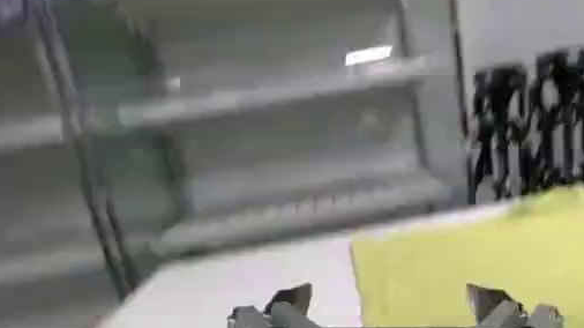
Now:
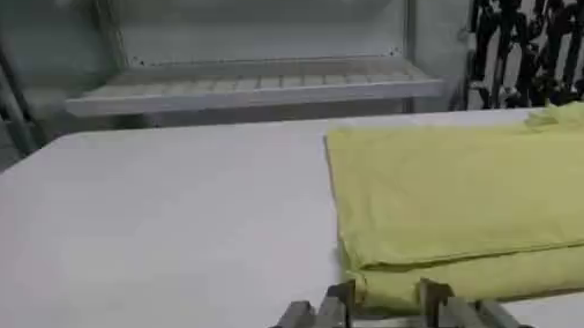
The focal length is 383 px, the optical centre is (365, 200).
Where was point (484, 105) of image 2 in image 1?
[496, 197]
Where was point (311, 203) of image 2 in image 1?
[341, 293]
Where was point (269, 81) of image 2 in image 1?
[305, 205]
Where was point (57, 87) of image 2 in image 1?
[143, 231]
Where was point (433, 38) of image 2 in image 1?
[439, 149]
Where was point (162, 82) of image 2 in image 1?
[220, 216]
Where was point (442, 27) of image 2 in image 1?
[444, 140]
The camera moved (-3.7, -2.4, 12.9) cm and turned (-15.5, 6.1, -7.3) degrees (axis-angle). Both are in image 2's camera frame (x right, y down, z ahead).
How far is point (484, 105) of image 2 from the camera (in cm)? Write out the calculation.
Same point in image 1: (496, 197)
Lens distortion: small
With the camera's turn undone = (496, 197) rotated by (15.5, -6.1, 7.3) degrees = (461, 107)
Disparity in x = 461 − 484 = -23 px
Pixels from centre = 461 − 365 = 96 px
Depth = (focal length × move right − pixels from centre × move ahead) / disparity = (383 × (-3.7) − 96 × 12.9) / (-23) = (-1417.1 − 1238.4) / (-23) = -2655.5 / (-23) = 115.5 cm
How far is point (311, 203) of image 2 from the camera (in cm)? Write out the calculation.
Same point in image 1: (341, 293)
Lens distortion: small
With the camera's turn undone = (341, 293) rotated by (15.5, -6.1, 7.3) degrees = (296, 182)
Disparity in y = 182 − 203 = -21 px
Pixels from centre = 182 − 200 = -18 px
Depth = (focal length × move down − pixels from centre × move ahead) / disparity = (383 × (-2.4) − (-18) × 12.9) / (-21) = (-919.2 − (-232.2)) / (-21) = -687 / (-21) = 32.7 cm
